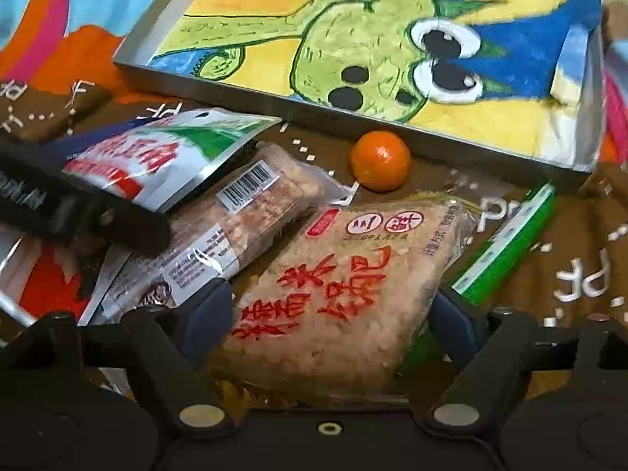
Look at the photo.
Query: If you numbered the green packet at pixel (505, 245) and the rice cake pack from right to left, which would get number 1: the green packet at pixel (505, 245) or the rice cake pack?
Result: The green packet.
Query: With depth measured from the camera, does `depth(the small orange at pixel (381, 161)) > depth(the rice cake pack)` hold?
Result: Yes.
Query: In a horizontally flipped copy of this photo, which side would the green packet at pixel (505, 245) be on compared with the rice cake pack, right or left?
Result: Left.
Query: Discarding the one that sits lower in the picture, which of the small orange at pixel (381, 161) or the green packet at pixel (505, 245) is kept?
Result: The small orange.
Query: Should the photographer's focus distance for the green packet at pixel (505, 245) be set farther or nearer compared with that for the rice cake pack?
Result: Farther.
